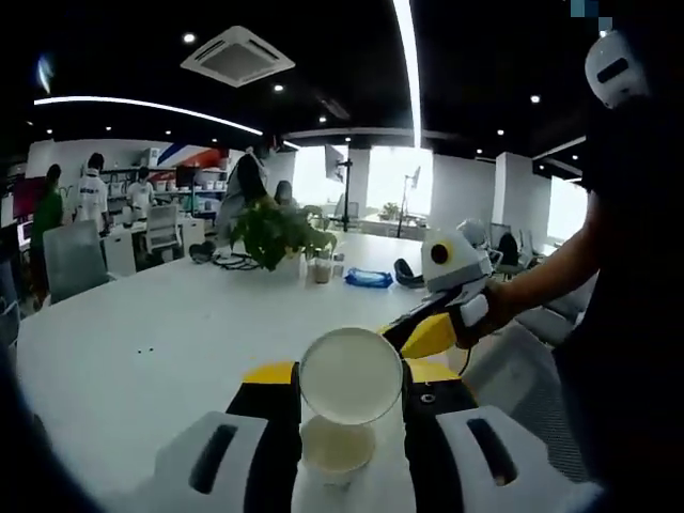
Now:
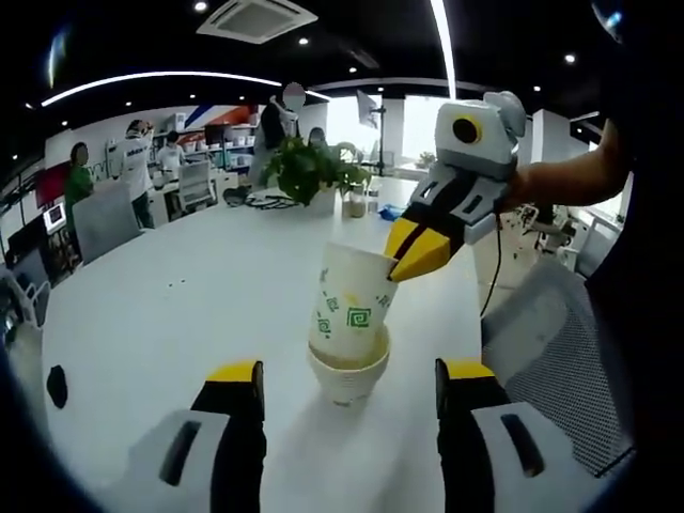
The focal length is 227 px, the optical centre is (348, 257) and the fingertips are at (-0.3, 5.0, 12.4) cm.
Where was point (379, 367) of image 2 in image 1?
[360, 467]
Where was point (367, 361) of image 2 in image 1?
[351, 462]
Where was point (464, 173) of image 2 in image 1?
[440, 291]
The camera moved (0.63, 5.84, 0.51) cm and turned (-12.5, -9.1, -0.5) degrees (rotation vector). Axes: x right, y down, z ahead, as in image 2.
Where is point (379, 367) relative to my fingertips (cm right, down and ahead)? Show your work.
Match in image 1: (360, 467)
Lens distortion: too large to triangulate
Estimated depth ≈ 17.3 cm
Right of the camera ≈ 2.7 cm
Down from the camera ≈ 9.2 cm
From the fingertips = (right, down, depth) - fingertips = (2.7, 9.2, 17.3) - (-0.3, 5.0, 12.4) = (3.0, 4.2, 4.9) cm
Would closing now pinch that exact spot? no
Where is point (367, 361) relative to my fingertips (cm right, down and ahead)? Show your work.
Match in image 1: (351, 462)
Lens distortion: too large to triangulate
Estimated depth ≈ 18.1 cm
Right of the camera ≈ 1.6 cm
Down from the camera ≈ 9.0 cm
From the fingertips = (right, down, depth) - fingertips = (1.6, 9.0, 18.1) - (-0.3, 5.0, 12.4) = (1.9, 4.0, 5.7) cm
Would closing now pinch that exact spot? no
